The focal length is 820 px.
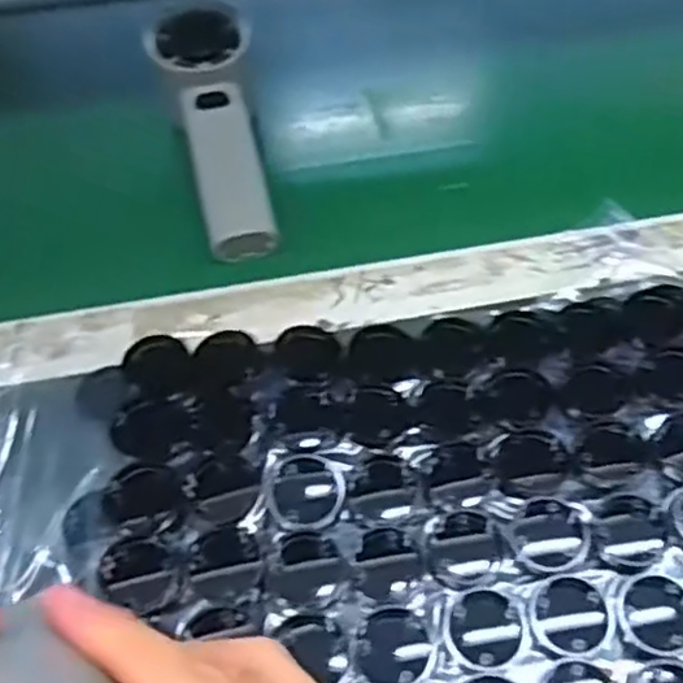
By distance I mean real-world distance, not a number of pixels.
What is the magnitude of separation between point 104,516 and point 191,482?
0.036m

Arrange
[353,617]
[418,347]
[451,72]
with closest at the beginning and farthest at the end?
1. [353,617]
2. [418,347]
3. [451,72]

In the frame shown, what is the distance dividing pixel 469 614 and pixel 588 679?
0.160 ft

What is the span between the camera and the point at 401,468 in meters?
0.339

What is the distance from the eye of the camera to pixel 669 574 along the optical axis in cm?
30.8

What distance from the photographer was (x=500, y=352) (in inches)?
14.61

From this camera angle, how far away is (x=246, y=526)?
330 mm

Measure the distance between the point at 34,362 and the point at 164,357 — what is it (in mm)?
59

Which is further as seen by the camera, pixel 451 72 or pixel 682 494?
pixel 451 72

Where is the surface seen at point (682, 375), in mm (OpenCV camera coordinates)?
(152, 15, 353)

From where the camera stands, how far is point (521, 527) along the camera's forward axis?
323 mm

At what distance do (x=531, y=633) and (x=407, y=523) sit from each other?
0.063 meters

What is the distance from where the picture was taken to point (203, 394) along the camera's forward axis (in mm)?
363

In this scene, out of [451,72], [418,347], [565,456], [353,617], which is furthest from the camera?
[451,72]

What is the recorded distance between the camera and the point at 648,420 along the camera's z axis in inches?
13.51

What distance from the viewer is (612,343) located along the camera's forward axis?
1.202ft

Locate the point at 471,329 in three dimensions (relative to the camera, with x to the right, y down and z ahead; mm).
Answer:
(61, -5, 374)

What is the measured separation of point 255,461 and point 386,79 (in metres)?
0.850

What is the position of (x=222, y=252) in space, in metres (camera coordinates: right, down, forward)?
(-0.060, -0.045, 0.424)

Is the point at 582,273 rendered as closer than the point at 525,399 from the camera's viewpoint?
No

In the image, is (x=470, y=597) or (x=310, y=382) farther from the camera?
(x=310, y=382)

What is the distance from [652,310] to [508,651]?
170 mm

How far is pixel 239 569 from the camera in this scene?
320 mm
